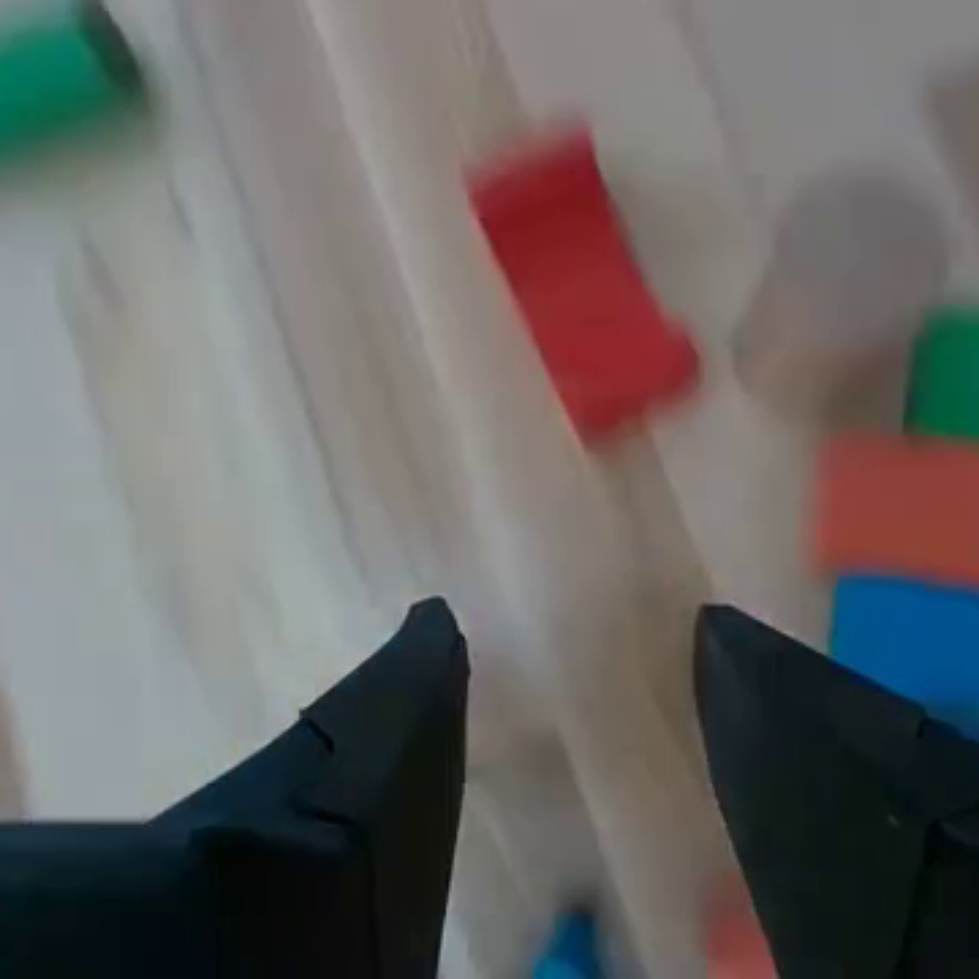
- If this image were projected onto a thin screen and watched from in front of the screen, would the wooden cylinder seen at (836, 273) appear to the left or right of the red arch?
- Right.
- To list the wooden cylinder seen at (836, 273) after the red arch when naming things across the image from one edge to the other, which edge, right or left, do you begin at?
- Left.
